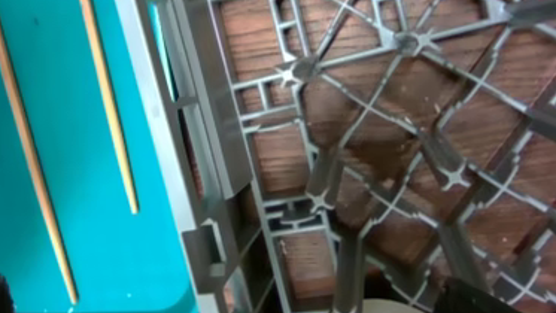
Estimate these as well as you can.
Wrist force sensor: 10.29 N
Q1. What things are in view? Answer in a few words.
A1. Two thin wooden sticks, a teal surface, a grey plastic lattice frame, a wood-grain surface

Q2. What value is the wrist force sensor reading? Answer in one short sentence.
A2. The wrist force sensor reads 10.29 N.

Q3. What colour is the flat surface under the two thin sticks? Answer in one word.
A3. Teal

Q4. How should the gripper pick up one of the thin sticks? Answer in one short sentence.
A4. Grip it gently near its middle so it doesn't snap or roll away.

Q5. Would you say pixel (23, 231) is behind the spot located at (419, 54), depth-wise, from the camera's view? True or false?
A5. True.

